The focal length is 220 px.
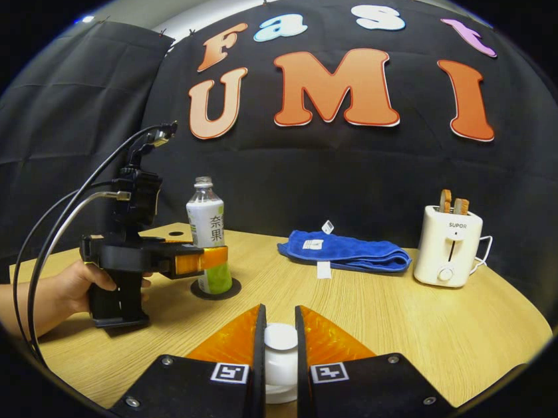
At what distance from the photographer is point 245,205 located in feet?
2.18

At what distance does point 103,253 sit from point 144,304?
175mm

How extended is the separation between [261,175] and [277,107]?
0.23 meters

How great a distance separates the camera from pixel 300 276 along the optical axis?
390 millimetres

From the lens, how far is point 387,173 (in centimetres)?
47.9

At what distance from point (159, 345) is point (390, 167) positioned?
23.63 inches

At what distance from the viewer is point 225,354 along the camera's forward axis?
3.20 inches

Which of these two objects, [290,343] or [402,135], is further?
[402,135]

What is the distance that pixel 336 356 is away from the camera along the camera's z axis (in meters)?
0.08

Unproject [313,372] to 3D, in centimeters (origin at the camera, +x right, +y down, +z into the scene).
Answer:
(1.5, 7.7, 6.3)

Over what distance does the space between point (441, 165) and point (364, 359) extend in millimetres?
536

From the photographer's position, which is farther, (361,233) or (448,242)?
(361,233)

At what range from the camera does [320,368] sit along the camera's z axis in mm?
65

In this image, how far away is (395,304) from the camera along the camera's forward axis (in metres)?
0.26

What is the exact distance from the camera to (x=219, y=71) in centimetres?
63.8

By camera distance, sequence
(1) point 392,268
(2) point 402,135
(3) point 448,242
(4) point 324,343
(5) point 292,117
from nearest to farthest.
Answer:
(4) point 324,343
(3) point 448,242
(1) point 392,268
(2) point 402,135
(5) point 292,117

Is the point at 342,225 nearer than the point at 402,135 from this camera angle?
No

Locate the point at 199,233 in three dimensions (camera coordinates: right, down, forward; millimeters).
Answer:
(-108, 37, 271)

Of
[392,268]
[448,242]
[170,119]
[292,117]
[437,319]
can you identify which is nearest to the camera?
[437,319]

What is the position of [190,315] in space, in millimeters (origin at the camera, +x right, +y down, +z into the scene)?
(-127, 172, 250)

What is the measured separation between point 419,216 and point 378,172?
170 mm

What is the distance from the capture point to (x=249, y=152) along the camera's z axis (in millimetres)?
622

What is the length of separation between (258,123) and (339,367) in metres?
0.65
